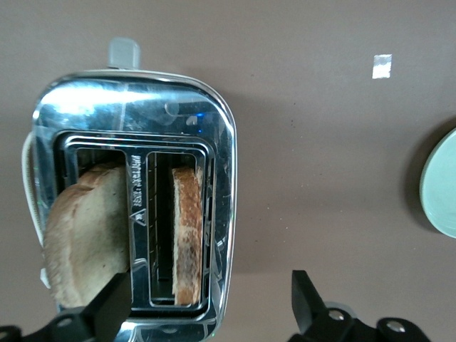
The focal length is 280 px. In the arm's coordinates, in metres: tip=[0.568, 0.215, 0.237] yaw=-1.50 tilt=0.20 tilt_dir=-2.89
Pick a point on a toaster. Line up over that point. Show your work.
Toaster: pixel (152, 121)
Where the gripper would land: (214, 229)
Offset right in the picture ≈ -0.041 m
Offset up in the picture ≈ 0.088 m
Picture right, in the arm's axes = (cos(yaw), sin(yaw)) = (cos(-1.50), sin(-1.50)) = (0.071, -0.997)
Picture up, in the arm's axes = (-sin(yaw), cos(yaw)) = (0.997, 0.071)
Move = offset right · picture right + offset up · picture up = -0.041 · (0.071, -0.997) + 0.088 · (0.997, 0.071) = (0.085, 0.047) m
New position = tip + move = (0.568, 0.215) + (0.085, 0.047) = (0.653, 0.262) m
Distance to move = √(0.085² + 0.047²) = 0.097 m
Lined up to begin with (within 0.02 m)? 0.097 ≥ 0.02, so no
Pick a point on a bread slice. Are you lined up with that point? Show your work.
Bread slice: pixel (187, 187)
Where the gripper would land: (214, 229)
Offset right in the picture ≈ -0.016 m
Offset up in the picture ≈ 0.045 m
Picture right, in the arm's axes = (cos(yaw), sin(yaw)) = (cos(-1.50), sin(-1.50)) = (0.071, -0.997)
Picture up, in the arm's axes = (-sin(yaw), cos(yaw)) = (0.997, 0.071)
Move = offset right · picture right + offset up · picture up = -0.016 · (0.071, -0.997) + 0.045 · (0.997, 0.071) = (0.044, 0.019) m
New position = tip + move = (0.568, 0.215) + (0.044, 0.019) = (0.612, 0.234) m
Distance to move = √(0.044² + 0.019²) = 0.048 m
Lined up (within 0.02 m)? 0.048 ≥ 0.02, so no
